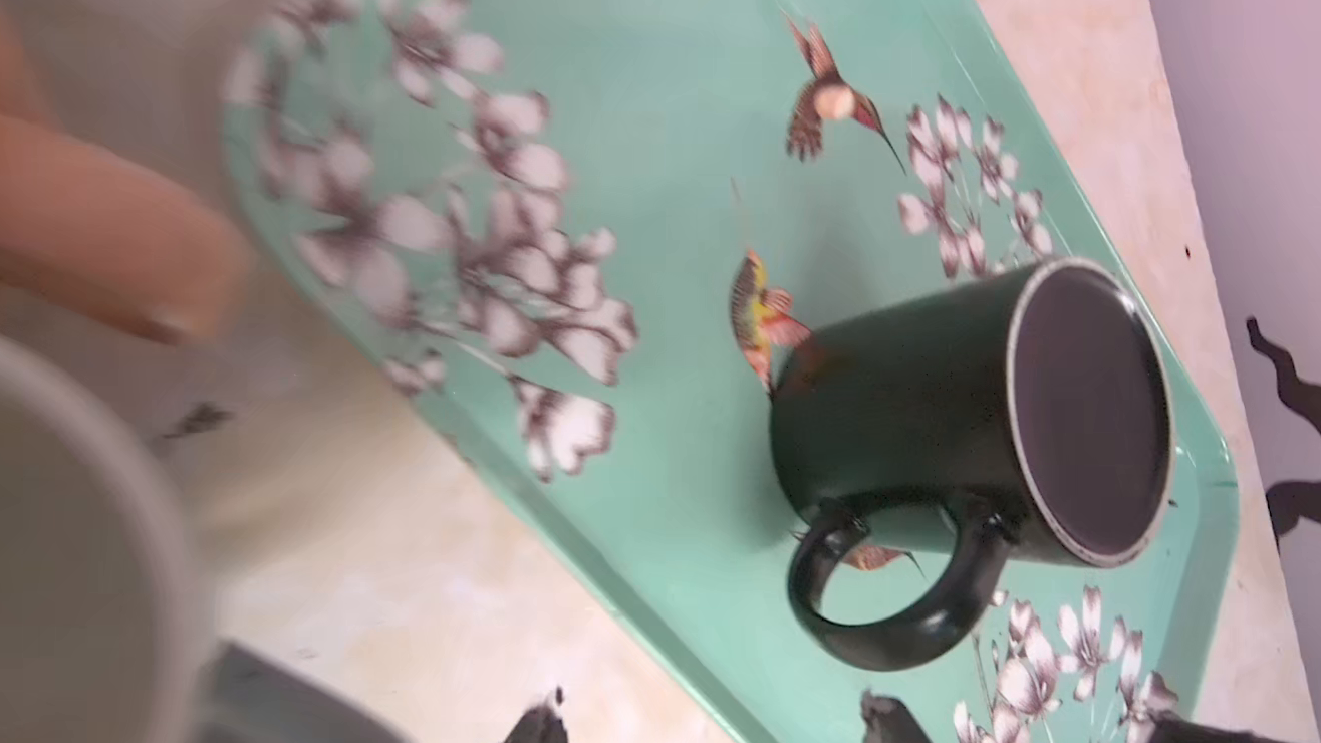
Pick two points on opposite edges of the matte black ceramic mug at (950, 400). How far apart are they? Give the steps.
Physical size ~ 7.2 cm
Edges: (920, 301), (1002, 567)
Size in pixels = sqrt((1002 - 920)**2 + (567 - 301)**2) = 278 px
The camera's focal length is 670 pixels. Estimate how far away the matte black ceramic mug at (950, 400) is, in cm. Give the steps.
Distance = focal length * physical size / size in pixels = 670 * 7.2 / 278 = 17.4 cm
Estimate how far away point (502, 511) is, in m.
0.195
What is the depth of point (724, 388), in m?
0.236
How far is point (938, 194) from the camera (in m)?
0.311
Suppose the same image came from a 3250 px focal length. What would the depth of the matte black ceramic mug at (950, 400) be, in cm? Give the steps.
Distance = focal length * physical size / size in pixels = 3250 * 7.2 / 278 = 84.2 cm
